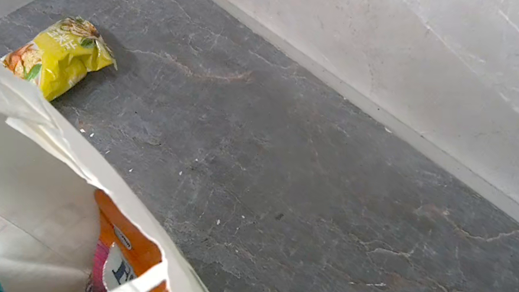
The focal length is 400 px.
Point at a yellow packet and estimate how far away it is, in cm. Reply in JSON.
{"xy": [67, 50], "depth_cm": 46.5}
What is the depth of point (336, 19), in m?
0.47
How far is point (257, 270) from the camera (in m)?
0.38
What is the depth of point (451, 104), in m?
0.42
